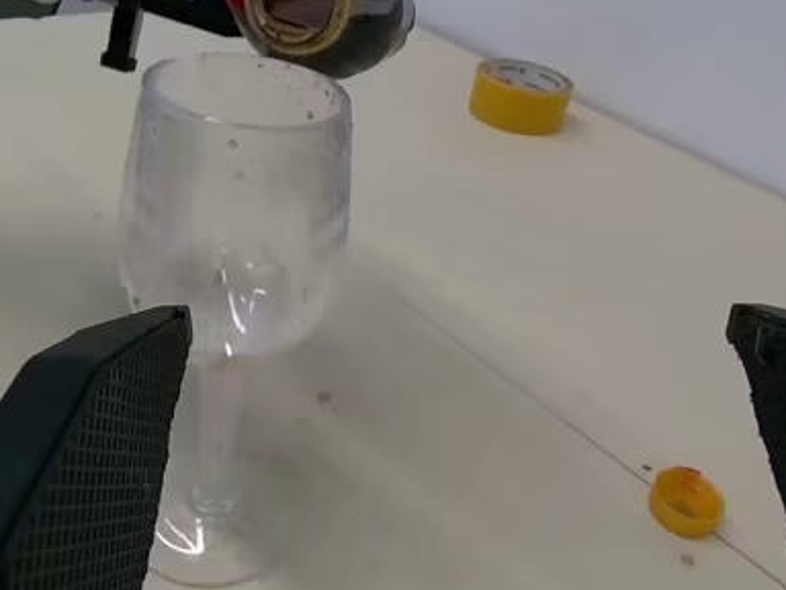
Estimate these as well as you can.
With depth measured from the camera, does `depth(the yellow tape roll) > depth(the yellow cap located at 686,500)` hold?
Answer:
yes
For a viewer looking at a mirror reflection of this photo, which item sits on the left-hand side, the yellow tape roll or the yellow cap located at 686,500?
Answer:
the yellow cap
With x growing to the right, is centre_x minus the yellow tape roll's x greater than zero?
Answer:
no
As a diptych made by cutting this image in two, which panel omits the yellow cap located at 686,500, left or right?
Answer:
left
With depth measured from the camera, does `depth(the yellow cap located at 686,500) > depth(the yellow tape roll)` hold?
Answer:
no
